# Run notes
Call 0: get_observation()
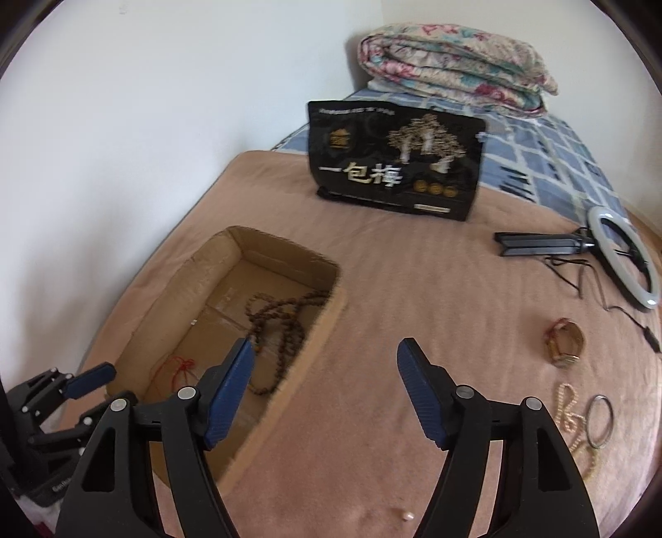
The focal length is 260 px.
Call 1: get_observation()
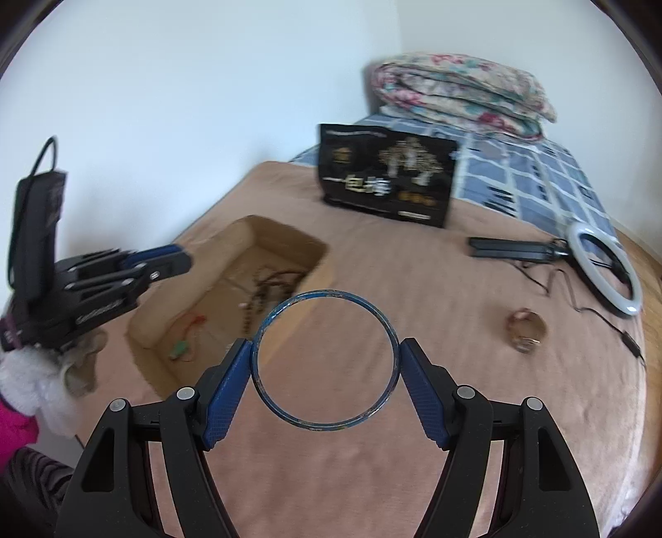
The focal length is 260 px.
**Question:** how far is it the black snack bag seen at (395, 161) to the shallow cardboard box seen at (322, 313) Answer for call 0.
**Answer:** About 0.222m, straight-line.

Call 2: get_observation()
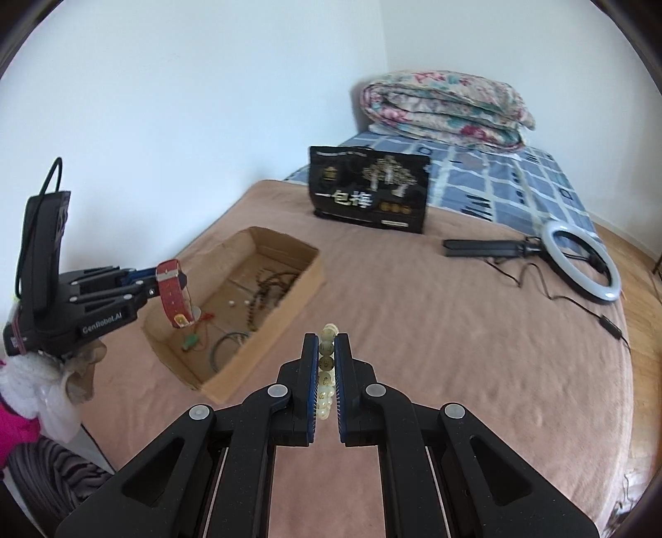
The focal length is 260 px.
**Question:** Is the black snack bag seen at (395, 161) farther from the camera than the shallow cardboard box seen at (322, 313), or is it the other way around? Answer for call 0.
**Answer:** Farther: the black snack bag

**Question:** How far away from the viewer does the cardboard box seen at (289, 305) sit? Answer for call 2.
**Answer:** I'd say 0.331m.

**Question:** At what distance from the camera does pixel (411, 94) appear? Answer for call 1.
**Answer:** Close to 0.768m.

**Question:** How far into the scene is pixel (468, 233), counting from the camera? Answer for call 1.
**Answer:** About 0.381m from the camera.

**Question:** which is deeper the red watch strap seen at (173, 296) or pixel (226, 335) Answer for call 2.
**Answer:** I think pixel (226, 335).

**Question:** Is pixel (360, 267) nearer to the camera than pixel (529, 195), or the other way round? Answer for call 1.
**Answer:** Pixel (360, 267), by the look of it.

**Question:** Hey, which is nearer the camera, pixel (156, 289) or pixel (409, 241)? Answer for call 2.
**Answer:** Pixel (156, 289) is closest.

